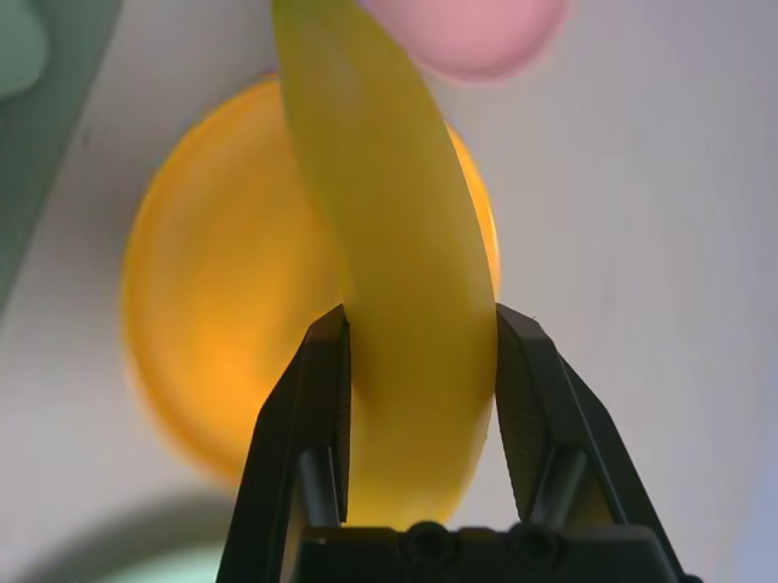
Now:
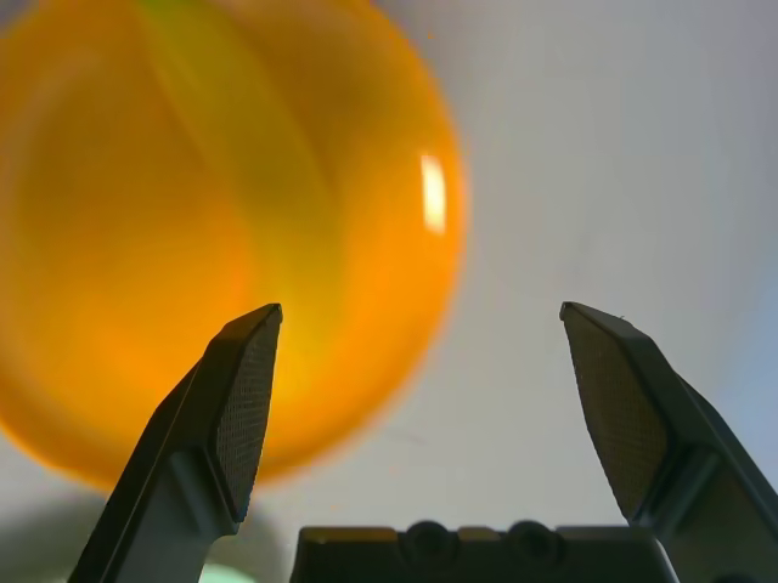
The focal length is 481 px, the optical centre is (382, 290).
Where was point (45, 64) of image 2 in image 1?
[187, 155]
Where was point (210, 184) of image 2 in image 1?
[298, 238]
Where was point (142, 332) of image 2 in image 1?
[242, 359]
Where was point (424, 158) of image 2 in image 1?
hidden
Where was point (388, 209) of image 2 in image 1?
hidden
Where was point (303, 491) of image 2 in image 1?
hidden
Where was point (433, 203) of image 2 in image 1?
hidden
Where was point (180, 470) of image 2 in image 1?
on the gripper
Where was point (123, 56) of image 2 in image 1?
[240, 145]
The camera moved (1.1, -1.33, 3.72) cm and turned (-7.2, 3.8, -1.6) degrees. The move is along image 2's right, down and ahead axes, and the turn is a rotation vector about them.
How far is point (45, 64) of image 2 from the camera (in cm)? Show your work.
Match in image 1: (187, 155)
Lens distortion: small
With the camera's turn undone = (187, 155) rotated by (7.2, -3.8, 1.6) degrees = (144, 75)
Shift in x = 144 - 45 = 99 px
Pixels from centre = 144 - 382 = -238 px
Depth = (focal length · move right - pixels from centre · move ahead) / shift = (481 · 1.1 - (-238) · 3.72) / 99 = (529.1 - (-885.36)) / 99 = 1414.46 / 99 = 14.3 cm
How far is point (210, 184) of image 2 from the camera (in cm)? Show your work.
Match in image 1: (298, 238)
Lens distortion: small
With the camera's turn undone = (298, 238) rotated by (7.2, -3.8, 1.6) degrees = (265, 172)
Shift in x = 265 - 210 = 55 px
Pixels from centre = 265 - 382 = -117 px
Depth = (focal length · move right - pixels from centre · move ahead) / shift = (481 · 1.1 - (-117) · 3.72) / 55 = (529.1 - (-435.24)) / 55 = 964.34 / 55 = 17.5 cm
